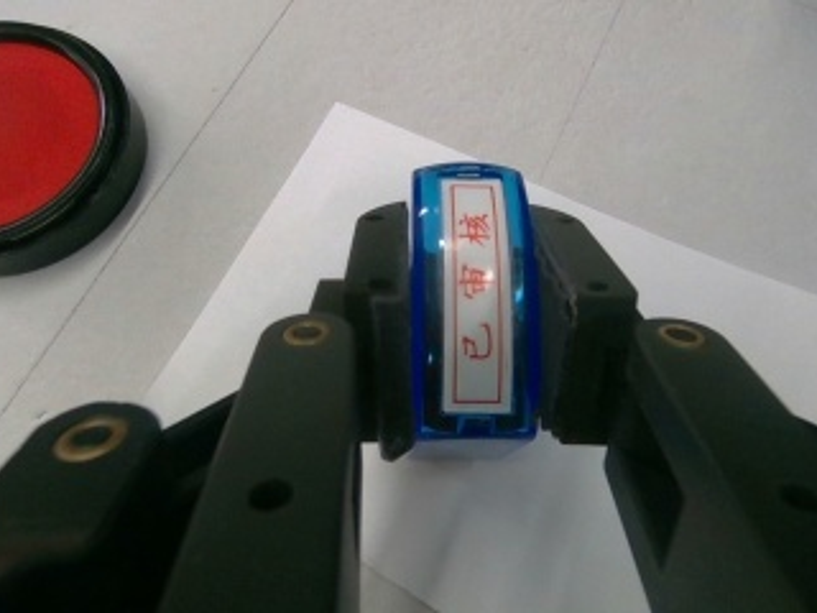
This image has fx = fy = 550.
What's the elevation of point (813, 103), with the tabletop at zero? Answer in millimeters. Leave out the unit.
0
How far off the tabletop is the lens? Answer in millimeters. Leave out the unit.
130
